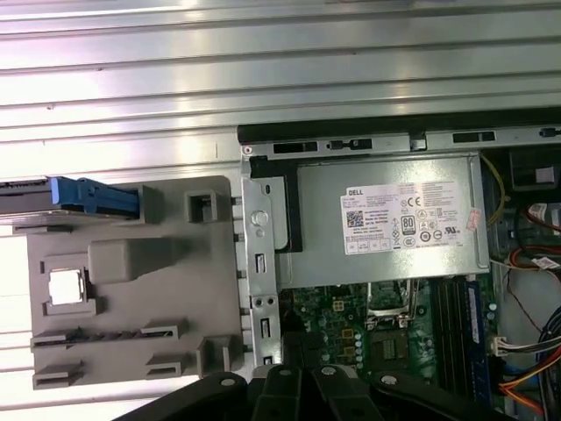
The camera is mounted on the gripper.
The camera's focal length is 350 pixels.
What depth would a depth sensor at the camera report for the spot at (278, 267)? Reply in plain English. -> I'd say 21 cm.
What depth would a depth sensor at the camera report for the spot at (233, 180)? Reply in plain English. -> I'd say 38 cm.
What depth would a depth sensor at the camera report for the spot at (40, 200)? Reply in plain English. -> I'd say 22 cm.
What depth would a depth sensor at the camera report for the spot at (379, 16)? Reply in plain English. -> I'd say 39 cm.
